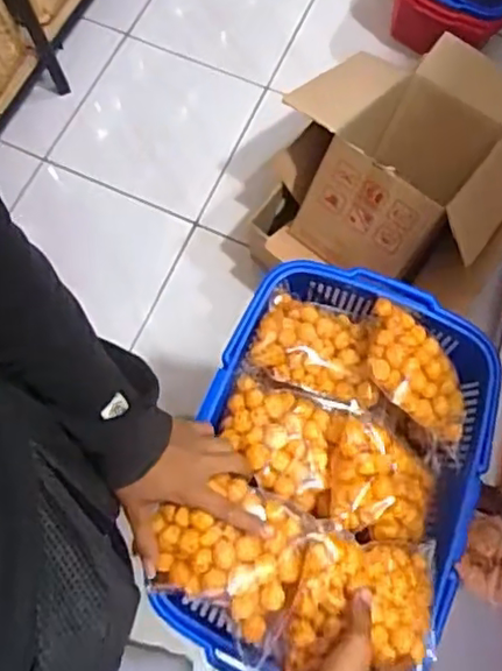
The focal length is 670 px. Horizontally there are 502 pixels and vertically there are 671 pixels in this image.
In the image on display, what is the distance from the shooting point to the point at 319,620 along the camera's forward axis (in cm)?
64.0

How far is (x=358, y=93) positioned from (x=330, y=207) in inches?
9.07

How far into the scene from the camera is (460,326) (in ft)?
2.556

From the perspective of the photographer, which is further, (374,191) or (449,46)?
(449,46)

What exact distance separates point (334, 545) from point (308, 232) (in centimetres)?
76.3

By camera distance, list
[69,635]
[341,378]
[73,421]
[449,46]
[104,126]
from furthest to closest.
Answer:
1. [104,126]
2. [449,46]
3. [341,378]
4. [73,421]
5. [69,635]

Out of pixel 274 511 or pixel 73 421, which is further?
pixel 274 511

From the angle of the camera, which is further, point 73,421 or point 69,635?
point 73,421

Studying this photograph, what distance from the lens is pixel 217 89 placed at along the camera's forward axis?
1.708 m

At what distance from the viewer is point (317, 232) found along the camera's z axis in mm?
1287

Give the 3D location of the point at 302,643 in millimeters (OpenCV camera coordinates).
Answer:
(45, 248, 638)

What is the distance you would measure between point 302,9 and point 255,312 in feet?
4.709

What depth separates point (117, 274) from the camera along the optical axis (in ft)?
5.416

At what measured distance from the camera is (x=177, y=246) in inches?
62.85

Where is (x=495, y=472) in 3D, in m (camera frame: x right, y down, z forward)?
(0.452, 0.237, 1.298)

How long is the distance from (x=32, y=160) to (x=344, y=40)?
0.915 meters

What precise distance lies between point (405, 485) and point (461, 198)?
0.636 metres

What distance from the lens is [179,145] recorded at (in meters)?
1.723

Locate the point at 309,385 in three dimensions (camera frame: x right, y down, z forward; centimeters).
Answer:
(6.6, 4.8, 76.8)

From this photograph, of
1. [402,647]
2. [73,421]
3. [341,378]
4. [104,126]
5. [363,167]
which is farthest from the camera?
[104,126]

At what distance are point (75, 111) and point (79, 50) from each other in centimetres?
16.2

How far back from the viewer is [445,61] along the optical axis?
1.378 metres

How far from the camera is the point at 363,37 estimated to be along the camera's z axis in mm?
1737
